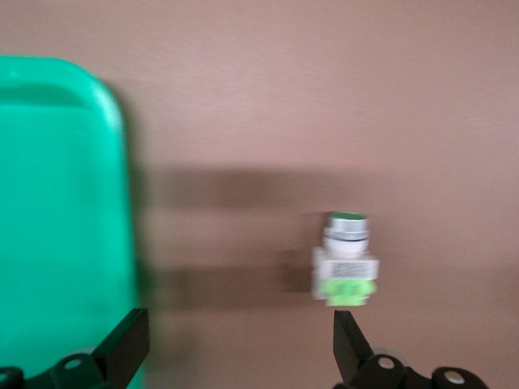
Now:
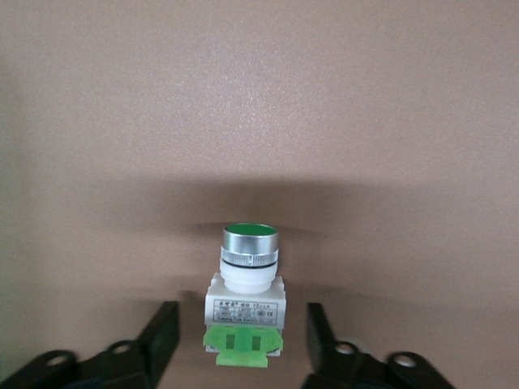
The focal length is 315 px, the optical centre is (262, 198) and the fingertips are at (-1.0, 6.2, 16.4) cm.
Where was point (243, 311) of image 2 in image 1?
[348, 269]
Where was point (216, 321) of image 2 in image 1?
[331, 277]
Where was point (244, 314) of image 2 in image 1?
[349, 271]
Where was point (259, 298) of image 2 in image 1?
[358, 261]
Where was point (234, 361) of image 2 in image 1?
[342, 302]
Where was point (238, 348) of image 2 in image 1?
[346, 293]
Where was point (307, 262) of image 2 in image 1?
[381, 236]
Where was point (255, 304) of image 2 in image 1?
[355, 264]
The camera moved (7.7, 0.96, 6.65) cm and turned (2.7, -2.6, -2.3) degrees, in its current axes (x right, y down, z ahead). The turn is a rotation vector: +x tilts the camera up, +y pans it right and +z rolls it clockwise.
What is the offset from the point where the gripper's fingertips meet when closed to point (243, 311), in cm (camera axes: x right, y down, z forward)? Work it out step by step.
In image 1: (348, 269)
Lens distortion: small
With the camera's turn undone = (348, 269) rotated by (-2.7, 2.6, 2.3) degrees = (361, 290)
Parallax in x = 361 - 243 = 118 px
Pixels from centre = 361 - 262 = 99 px
Depth = (focal length × move right - pixels from centre × move ahead) / parallax = (315 × 7.7 - 99 × 6.65) / 118 = (2425.5 - 658.35) / 118 = 1767.15 / 118 = 15.0 cm
Right of the camera = (x - centre x) × depth / focal length = (243 - 262) × 15.0 / 315 = -0.9 cm
Down from the camera = (y - centre y) × depth / focal length = (311 - 198) × 15.0 / 315 = 5.4 cm
Offset = (right, down, depth) - fingertips = (-0.9, 5.4, 15.0) - (-1.0, 6.2, 16.4) = (0.1, -0.8, -1.4) cm
Would closing now pinch that exact spot? yes
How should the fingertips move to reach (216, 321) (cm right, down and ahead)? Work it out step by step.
In image 1: (331, 277)
Lens distortion: small
With the camera's turn undone = (331, 277) rotated by (-2.7, 2.6, 2.3) degrees = (344, 297)
Parallax in x = 344 - 216 = 128 px
Pixels from centre = 344 - 262 = 82 px
Depth = (focal length × move right - pixels from centre × move ahead) / parallax = (315 × 7.7 - 82 × 6.65) / 128 = (2425.5 - 545.3) / 128 = 1880.2 / 128 = 14.7 cm
Right of the camera = (x - centre x) × depth / focal length = (216 - 262) × 14.7 / 315 = -2.1 cm
Down from the camera = (y - centre y) × depth / focal length = (321 - 198) × 14.7 / 315 = 5.7 cm
Offset = (right, down, depth) - fingertips = (-2.1, 5.7, 14.7) - (-1.0, 6.2, 16.4) = (-1.1, -0.5, -1.7) cm
Would closing now pinch that exact spot? yes
